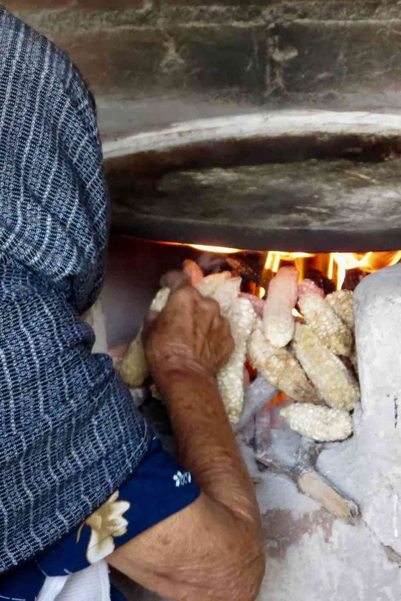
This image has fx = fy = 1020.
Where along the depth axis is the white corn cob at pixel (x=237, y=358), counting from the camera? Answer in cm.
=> ~126.7 centimetres
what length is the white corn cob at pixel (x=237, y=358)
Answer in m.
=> ~0.150 metres
